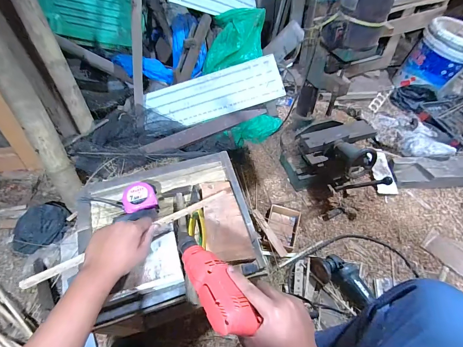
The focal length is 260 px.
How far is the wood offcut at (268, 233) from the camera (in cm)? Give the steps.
Opposite edges: (252, 209), (286, 256)
Actual span ≈ 21.4 cm
Span in pixels = sqrt((286 - 252)^2 + (256 - 209)^2) = 58 px
Depth = focal length * actual span / span in pixels = 260 * 21.4 / 58 = 95.9 cm
